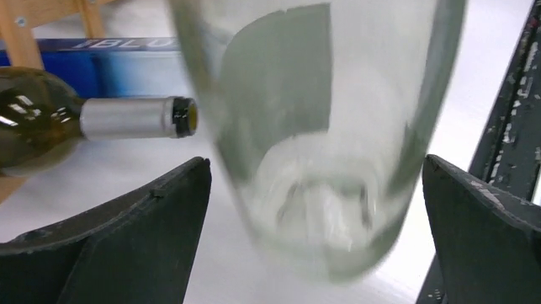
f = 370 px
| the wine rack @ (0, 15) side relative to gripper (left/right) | left |
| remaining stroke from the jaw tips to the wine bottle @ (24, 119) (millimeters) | 64 |
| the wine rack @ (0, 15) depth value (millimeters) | 253 |
